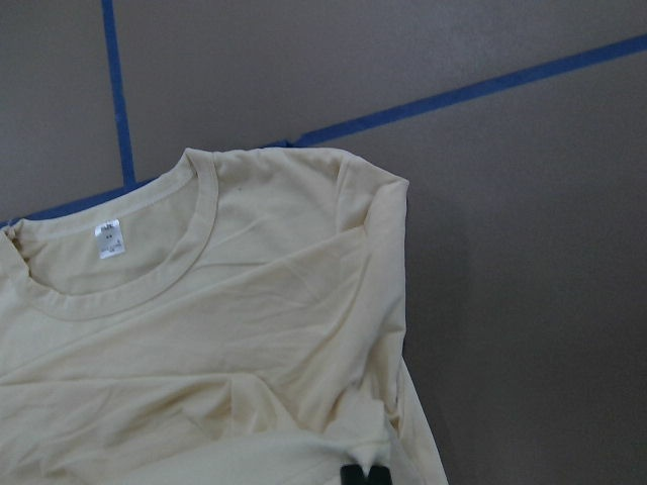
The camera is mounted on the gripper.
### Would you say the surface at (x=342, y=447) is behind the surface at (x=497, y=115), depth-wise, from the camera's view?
no

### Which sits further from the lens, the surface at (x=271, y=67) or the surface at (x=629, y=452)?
the surface at (x=271, y=67)

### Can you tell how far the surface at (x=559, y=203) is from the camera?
0.287m

